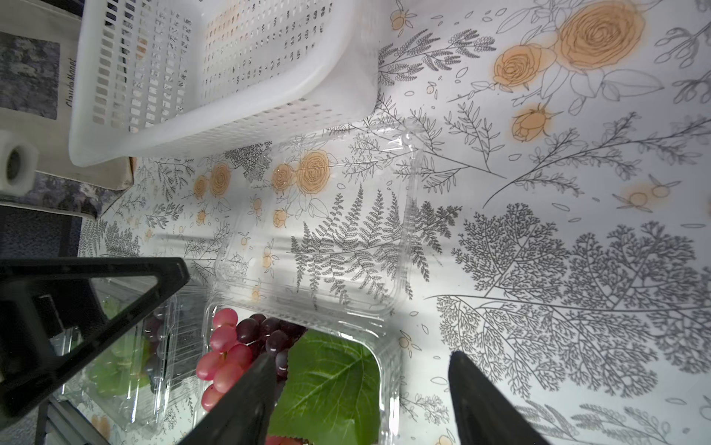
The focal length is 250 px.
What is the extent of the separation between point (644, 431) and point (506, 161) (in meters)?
0.148

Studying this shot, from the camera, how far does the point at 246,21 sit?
30.3cm

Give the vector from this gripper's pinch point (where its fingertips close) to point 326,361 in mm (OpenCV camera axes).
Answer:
(-20, 29, 59)

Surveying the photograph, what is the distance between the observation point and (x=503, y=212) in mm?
162

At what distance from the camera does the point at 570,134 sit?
149 mm

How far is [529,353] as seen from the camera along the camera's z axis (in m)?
0.149

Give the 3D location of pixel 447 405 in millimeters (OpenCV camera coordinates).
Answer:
(60, 114, 168)

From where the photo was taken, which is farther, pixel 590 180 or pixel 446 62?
pixel 446 62

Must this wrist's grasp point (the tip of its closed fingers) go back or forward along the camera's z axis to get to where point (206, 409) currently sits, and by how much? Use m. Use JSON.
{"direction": "back", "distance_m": 0.029}

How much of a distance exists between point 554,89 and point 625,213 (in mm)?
78

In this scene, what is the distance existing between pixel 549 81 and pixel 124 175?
0.585m

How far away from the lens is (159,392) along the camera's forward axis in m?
0.230

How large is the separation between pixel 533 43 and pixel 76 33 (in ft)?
2.434

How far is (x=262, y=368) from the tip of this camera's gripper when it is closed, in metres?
0.035

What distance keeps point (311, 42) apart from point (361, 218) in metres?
0.176

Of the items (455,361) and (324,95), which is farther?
(324,95)

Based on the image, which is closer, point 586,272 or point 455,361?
point 455,361

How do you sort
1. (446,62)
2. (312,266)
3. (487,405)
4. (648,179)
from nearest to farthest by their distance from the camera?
(487,405) → (648,179) → (446,62) → (312,266)

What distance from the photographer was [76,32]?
1.527 ft

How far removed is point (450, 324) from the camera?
0.171 meters

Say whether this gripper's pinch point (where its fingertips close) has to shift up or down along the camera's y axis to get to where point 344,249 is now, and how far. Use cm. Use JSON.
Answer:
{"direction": "up", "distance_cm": 3.0}

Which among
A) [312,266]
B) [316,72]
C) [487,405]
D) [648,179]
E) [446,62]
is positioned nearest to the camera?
[487,405]

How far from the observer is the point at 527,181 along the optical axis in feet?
0.515

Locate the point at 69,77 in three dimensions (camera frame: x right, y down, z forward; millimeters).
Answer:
(-489, -231, 421)

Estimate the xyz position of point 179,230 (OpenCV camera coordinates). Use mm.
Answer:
(-247, 8, 342)

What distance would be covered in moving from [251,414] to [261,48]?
326 millimetres

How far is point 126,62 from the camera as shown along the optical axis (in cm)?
29.0
